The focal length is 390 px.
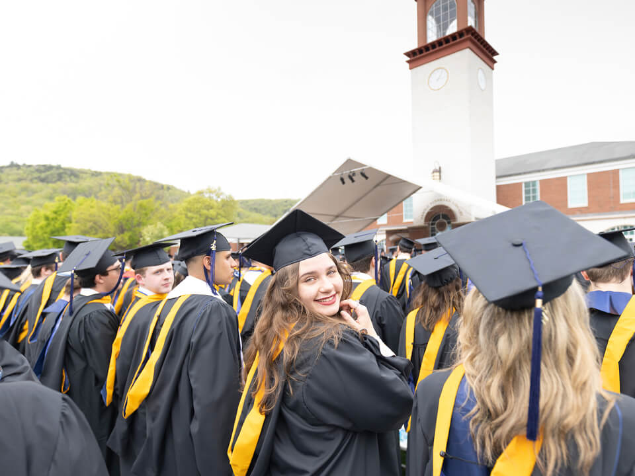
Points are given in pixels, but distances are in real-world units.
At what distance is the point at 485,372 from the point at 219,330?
175cm

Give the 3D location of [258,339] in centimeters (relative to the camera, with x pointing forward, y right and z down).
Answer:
(201, -30, 52)

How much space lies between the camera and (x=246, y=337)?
4.16 metres

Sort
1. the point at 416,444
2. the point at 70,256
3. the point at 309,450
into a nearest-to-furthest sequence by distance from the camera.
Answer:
1. the point at 416,444
2. the point at 309,450
3. the point at 70,256

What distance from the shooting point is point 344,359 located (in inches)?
67.3

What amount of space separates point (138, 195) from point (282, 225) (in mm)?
42858

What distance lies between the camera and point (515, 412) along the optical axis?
42.7 inches

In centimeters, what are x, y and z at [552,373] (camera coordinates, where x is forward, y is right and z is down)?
(107, 67, 38)

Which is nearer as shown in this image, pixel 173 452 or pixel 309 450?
pixel 309 450

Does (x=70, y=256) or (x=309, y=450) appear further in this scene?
(x=70, y=256)

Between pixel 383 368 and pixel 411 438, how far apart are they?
1.25ft

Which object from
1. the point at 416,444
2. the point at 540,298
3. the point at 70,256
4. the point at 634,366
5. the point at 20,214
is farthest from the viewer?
the point at 20,214

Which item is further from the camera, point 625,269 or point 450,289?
point 450,289

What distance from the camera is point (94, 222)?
37.4 meters

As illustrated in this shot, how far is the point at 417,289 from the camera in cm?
339

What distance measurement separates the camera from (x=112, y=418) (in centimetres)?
342

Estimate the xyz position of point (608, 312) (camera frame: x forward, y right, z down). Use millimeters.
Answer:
(2268, 1747, 448)

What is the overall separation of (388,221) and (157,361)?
79.7ft

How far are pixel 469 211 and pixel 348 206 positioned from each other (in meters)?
8.03

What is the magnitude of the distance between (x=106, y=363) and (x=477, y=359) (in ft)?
10.2

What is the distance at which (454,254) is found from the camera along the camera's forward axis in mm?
1273

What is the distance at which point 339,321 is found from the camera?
198cm

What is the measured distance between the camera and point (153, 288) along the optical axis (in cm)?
345
